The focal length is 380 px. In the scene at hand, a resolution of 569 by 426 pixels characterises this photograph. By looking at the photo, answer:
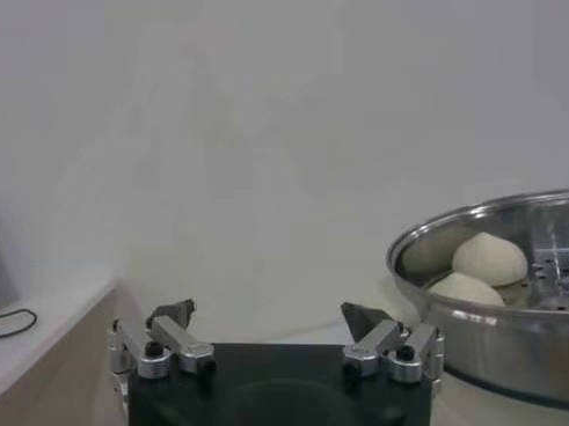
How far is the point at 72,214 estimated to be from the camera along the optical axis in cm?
71.5

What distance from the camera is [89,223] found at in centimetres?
71.9

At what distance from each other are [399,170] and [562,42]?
0.323 m

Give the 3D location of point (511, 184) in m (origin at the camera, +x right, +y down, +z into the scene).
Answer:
(0.398, -0.050, 0.705)

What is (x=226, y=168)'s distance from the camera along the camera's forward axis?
2.321 feet

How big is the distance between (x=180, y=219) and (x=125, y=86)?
0.264 m

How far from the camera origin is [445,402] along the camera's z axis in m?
0.366

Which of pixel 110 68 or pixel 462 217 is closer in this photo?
pixel 462 217

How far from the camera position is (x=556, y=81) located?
0.676 meters

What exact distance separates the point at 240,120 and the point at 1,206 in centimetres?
50.3

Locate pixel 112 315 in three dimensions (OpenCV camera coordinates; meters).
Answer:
(-0.352, 0.210, 0.751)

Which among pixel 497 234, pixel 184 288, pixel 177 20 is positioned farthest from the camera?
pixel 184 288

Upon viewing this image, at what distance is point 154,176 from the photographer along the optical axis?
708mm

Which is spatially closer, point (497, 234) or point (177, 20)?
point (497, 234)

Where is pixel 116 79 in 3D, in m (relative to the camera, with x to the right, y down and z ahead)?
(-0.308, -0.245, 0.678)

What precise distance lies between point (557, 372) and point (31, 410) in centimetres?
95.4

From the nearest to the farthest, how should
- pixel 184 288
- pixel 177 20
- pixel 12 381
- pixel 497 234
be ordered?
pixel 12 381 < pixel 497 234 < pixel 177 20 < pixel 184 288

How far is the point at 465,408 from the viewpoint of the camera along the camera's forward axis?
33.9 cm

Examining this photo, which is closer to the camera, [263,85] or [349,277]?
[263,85]

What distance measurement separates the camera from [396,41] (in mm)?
673

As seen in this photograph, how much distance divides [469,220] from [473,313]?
0.774 ft

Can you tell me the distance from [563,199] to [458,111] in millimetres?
270

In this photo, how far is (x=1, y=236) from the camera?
2.351ft
